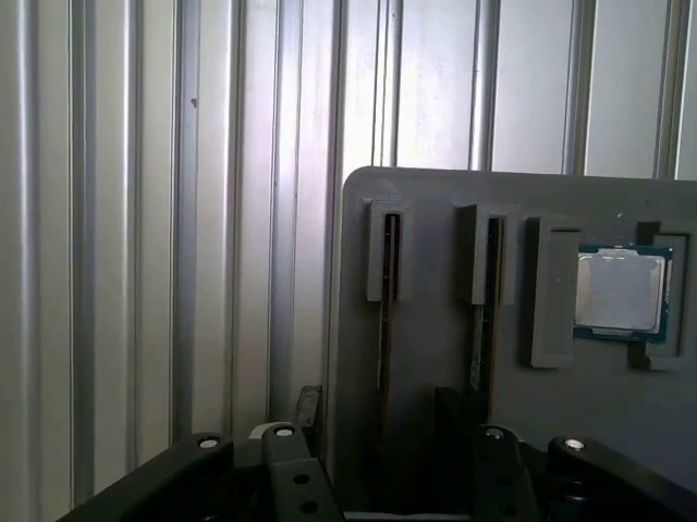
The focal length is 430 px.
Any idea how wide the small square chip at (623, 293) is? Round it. approx. 0.03 m
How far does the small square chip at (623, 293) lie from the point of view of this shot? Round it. approx. 0.16 m
